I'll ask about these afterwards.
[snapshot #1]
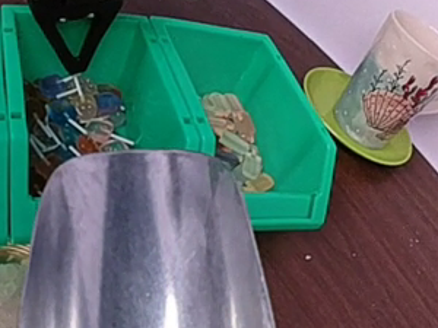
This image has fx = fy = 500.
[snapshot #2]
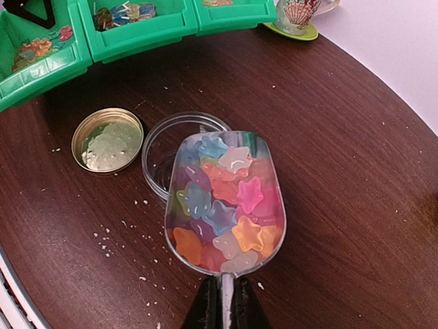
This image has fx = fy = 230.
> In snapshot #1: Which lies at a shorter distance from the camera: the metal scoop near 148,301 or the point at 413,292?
The metal scoop near 148,301.
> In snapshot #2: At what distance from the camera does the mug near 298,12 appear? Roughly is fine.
15 inches.
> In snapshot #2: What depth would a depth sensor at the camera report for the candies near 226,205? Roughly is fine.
4 inches.
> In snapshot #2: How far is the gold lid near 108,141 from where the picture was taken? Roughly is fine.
10 inches.
